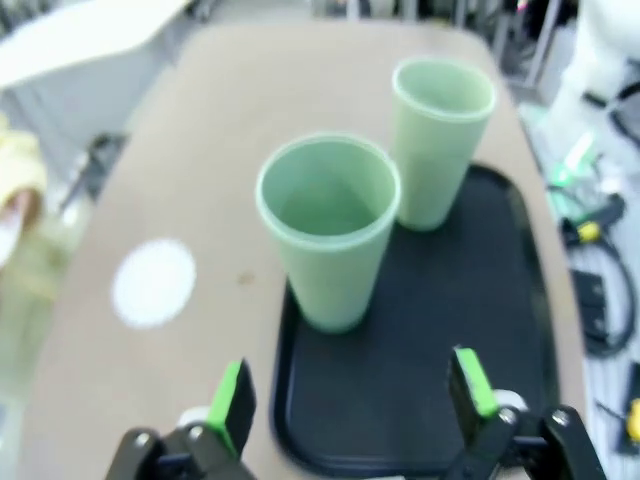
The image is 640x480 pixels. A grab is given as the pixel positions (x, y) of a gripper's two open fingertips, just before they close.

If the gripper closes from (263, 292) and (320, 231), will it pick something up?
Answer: Yes

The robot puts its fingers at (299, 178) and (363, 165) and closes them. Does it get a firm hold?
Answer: No

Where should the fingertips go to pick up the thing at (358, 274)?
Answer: [[258, 235], [399, 244]]

